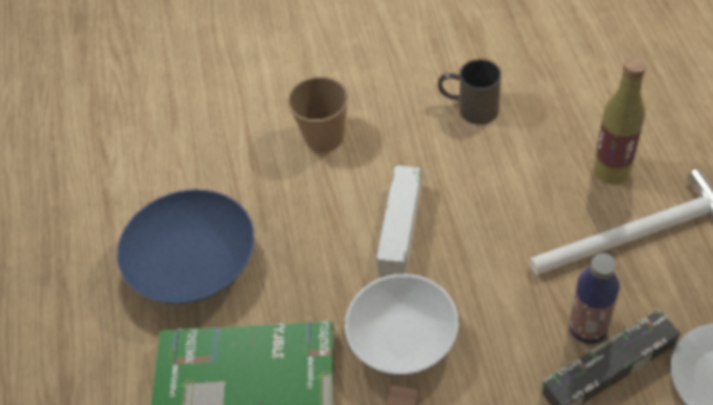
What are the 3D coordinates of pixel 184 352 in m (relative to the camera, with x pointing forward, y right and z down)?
(1.291, -0.227, 0.200)

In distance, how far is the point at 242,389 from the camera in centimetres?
125.2

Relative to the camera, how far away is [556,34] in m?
1.630

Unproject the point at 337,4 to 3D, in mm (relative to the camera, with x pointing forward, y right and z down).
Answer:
(1714, -32, -352)

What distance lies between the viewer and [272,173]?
1497 mm

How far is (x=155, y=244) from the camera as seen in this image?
1.423 meters

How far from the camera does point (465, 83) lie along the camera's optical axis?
57.67 inches

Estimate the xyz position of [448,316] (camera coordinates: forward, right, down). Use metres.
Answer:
(1.290, 0.126, 0.155)

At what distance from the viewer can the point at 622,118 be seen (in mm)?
1315

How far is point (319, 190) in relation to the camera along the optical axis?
147.0 cm

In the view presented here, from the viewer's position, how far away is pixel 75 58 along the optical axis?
5.507 ft

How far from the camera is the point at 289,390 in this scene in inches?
48.98

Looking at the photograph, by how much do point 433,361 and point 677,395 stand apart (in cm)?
32.7
